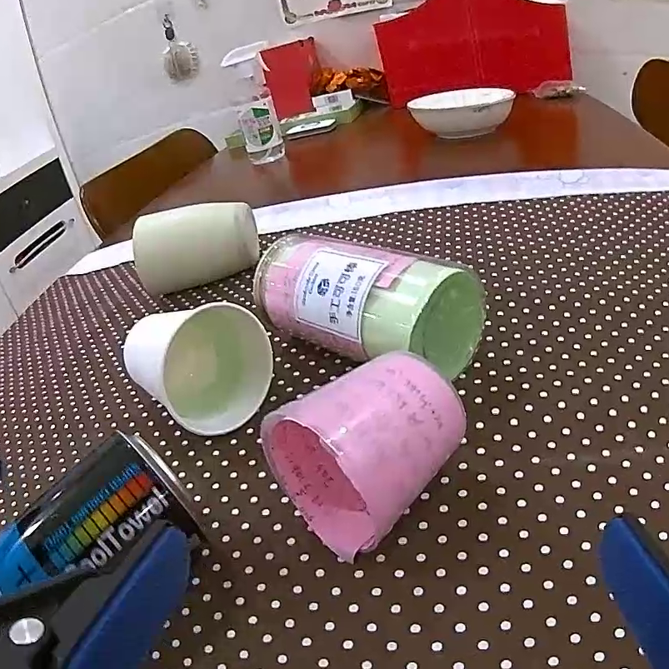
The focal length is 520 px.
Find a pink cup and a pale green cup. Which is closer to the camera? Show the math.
Pink cup: pixel (366, 436), depth: about 19.3 cm
Pale green cup: pixel (194, 247), depth: about 41.9 cm
Depths: 19.3 < 41.9
Closer: pink cup
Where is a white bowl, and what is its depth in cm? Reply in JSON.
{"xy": [462, 109], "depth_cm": 66.4}
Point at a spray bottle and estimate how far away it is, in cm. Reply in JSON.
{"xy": [257, 112], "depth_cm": 76.9}
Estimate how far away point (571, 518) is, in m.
0.208
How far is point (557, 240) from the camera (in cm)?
40.2
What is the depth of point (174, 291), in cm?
45.2
